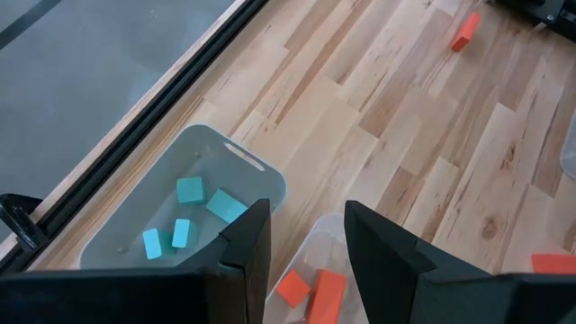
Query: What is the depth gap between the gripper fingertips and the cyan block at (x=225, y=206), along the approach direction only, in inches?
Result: 9.2 inches.
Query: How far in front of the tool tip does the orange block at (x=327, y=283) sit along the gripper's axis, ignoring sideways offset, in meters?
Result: 0.174 meters.
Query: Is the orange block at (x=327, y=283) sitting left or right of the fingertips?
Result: Right.
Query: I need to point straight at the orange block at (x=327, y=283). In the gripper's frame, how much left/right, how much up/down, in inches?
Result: Right 1.3 inches; down 7.5 inches.
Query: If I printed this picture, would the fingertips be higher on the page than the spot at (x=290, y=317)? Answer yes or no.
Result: Yes.
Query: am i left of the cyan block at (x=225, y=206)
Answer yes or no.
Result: No.
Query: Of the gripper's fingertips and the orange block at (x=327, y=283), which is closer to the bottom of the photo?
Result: The orange block at (x=327, y=283).
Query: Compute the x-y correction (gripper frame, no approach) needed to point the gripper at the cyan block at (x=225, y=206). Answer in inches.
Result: Left 3.7 inches; down 4.8 inches.
